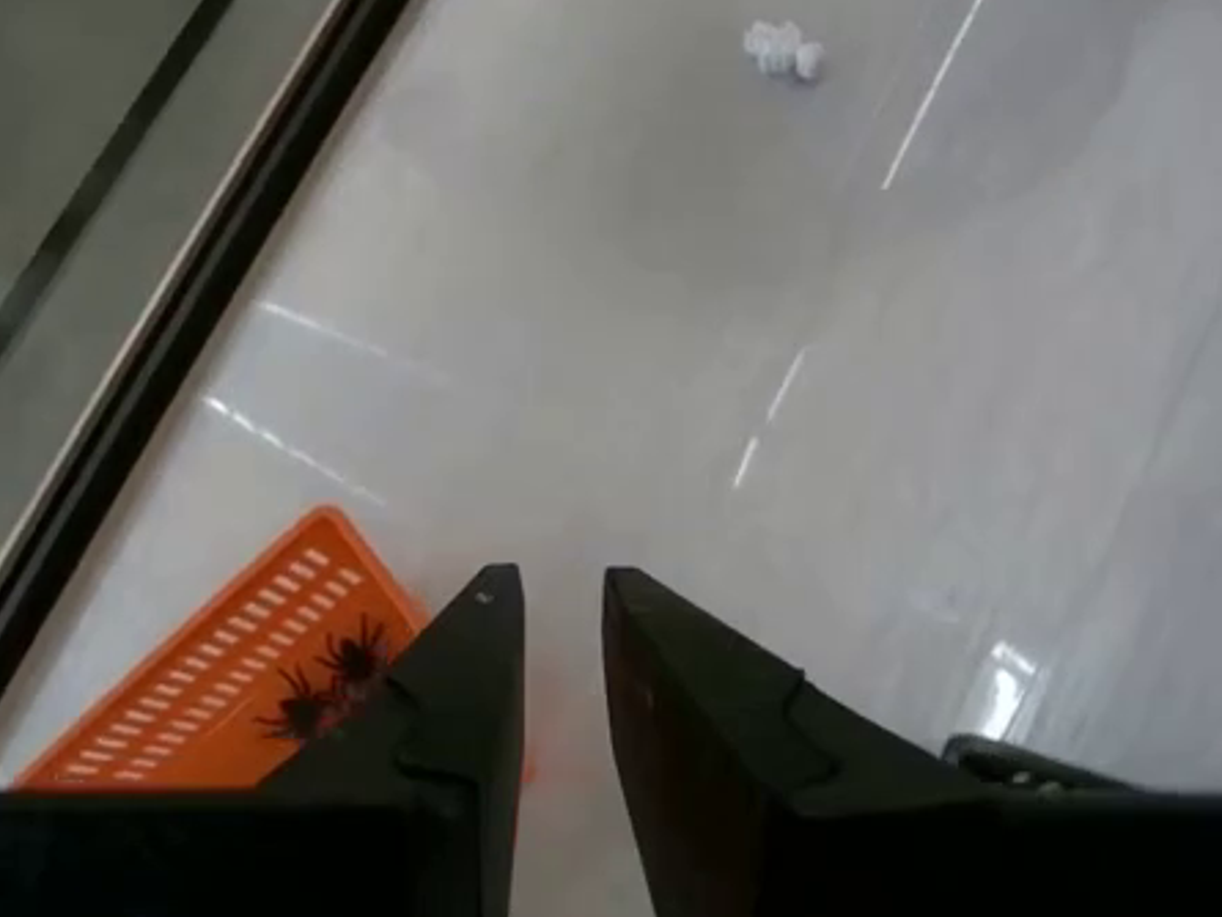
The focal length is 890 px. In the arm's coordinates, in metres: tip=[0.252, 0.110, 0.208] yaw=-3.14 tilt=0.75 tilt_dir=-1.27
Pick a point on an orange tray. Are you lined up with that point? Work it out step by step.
Orange tray: at (251, 679)
Going straight down, the gripper lands at: (681, 724)
Gap right in the image ≈ -0.158 m
Gap up in the image ≈ 0.018 m
Image right, in the arm's axes = (cos(yaw), sin(yaw)) = (cos(-3.14), sin(-3.14)) = (-1.000, -0.002)
Image up, in the arm's axes = (-sin(yaw), cos(yaw)) = (0.002, -1.000)
Move = gap right × image right + gap up × image up = -0.158 × (-1.000, -0.002) + 0.018 × (0.002, -1.000) = (0.158, -0.018) m
Goal = tip + move = (0.252, 0.110) + (0.158, -0.018) = (0.410, 0.092) m
Distance to move = √(0.158² + (-0.018)²) = 0.159 m
Lined up (within 0.02 m)? 0.159 ≥ 0.02, so no
